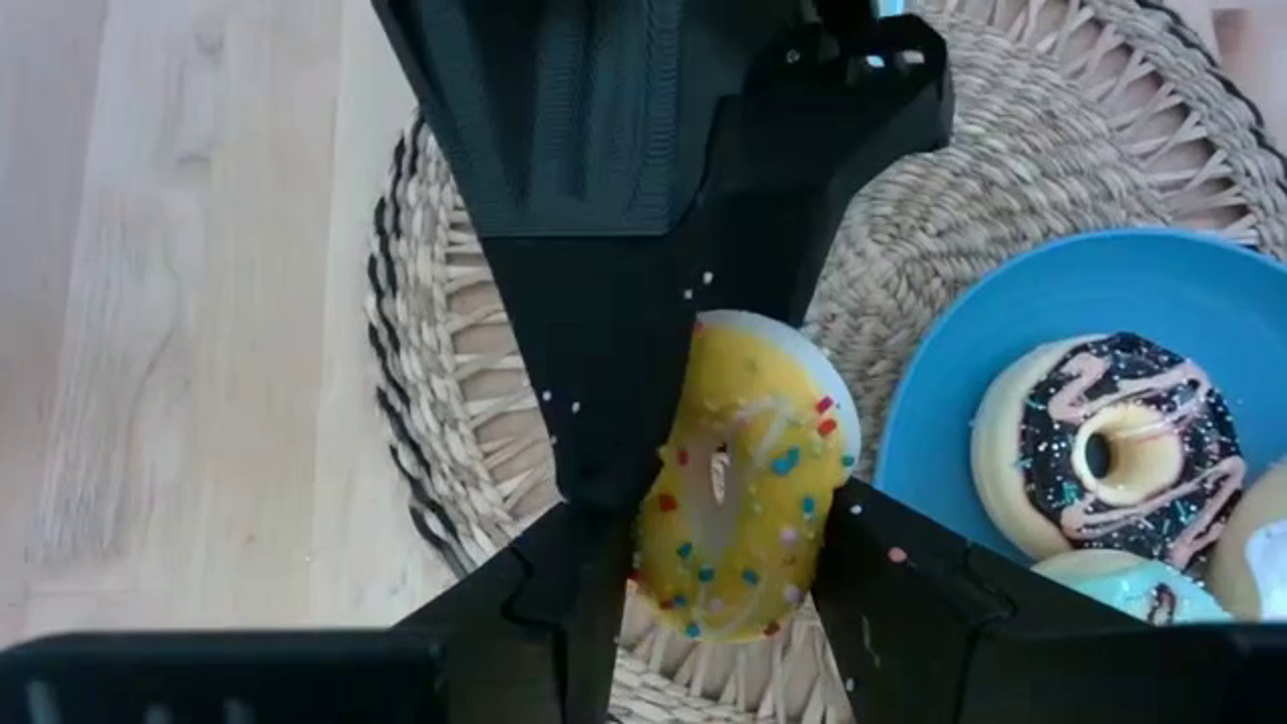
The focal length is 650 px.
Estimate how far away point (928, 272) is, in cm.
25.0
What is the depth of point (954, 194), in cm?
25.7
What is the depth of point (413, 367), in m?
0.236
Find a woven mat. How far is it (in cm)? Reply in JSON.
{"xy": [966, 222], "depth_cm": 25.5}
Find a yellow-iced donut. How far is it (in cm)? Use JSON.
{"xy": [741, 483], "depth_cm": 8.5}
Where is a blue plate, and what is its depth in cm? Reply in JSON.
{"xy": [946, 403], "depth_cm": 22.1}
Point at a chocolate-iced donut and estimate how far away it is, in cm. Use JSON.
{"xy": [1102, 447], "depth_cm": 21.6}
